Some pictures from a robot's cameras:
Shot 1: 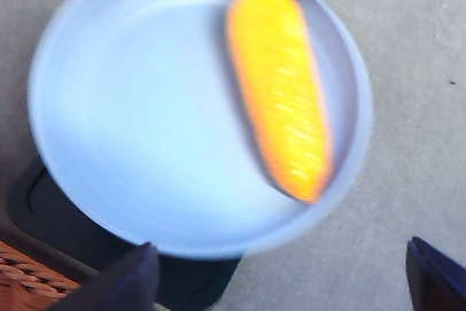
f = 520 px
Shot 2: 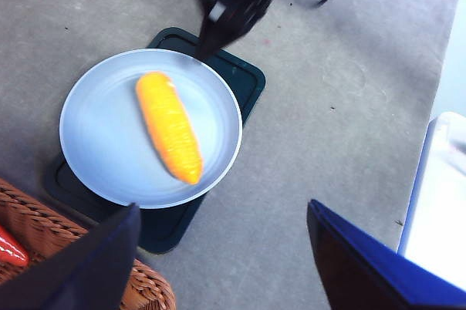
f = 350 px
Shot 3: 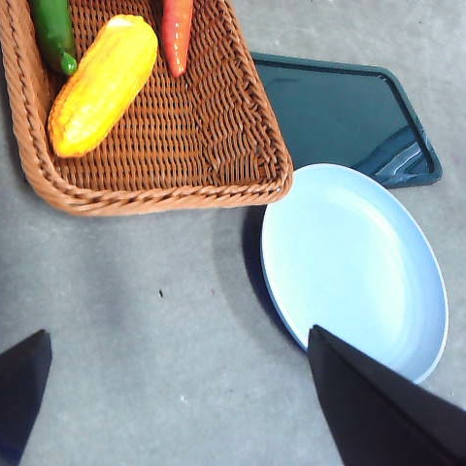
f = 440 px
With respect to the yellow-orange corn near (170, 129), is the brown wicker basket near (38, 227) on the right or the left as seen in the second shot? left
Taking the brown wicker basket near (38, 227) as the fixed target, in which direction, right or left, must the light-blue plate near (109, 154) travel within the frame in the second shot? left
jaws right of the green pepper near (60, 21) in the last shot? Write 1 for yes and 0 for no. 1
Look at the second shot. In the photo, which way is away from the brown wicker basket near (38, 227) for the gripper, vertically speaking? up
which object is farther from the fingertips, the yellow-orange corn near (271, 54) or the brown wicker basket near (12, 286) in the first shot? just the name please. brown wicker basket
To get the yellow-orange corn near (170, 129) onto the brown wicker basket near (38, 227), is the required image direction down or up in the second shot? down
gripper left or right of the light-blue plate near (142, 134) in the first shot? right
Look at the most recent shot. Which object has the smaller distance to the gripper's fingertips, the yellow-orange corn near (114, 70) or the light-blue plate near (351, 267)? yellow-orange corn
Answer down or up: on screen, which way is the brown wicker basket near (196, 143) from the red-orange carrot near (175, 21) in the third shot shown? down
